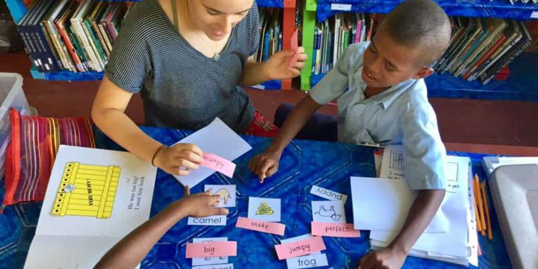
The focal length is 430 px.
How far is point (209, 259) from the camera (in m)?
0.95
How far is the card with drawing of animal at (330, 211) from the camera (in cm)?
104.9
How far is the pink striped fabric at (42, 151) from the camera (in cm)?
106.6
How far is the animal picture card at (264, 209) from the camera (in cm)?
104.6
